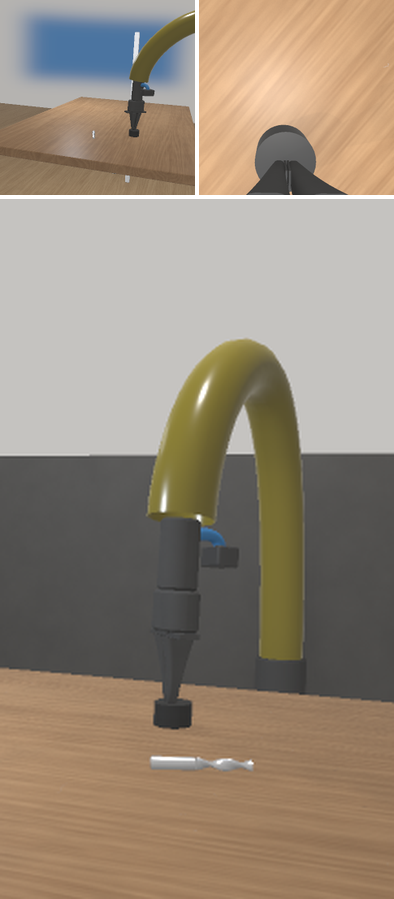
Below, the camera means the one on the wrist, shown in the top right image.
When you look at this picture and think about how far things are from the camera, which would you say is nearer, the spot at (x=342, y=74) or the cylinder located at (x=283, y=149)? The cylinder located at (x=283, y=149)
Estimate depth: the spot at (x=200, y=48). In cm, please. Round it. 16 centimetres
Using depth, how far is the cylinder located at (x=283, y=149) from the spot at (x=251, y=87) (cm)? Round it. 5 centimetres
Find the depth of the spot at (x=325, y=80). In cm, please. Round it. 17 centimetres
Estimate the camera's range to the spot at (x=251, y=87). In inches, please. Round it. 7 inches
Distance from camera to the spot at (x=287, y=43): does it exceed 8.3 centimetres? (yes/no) Yes
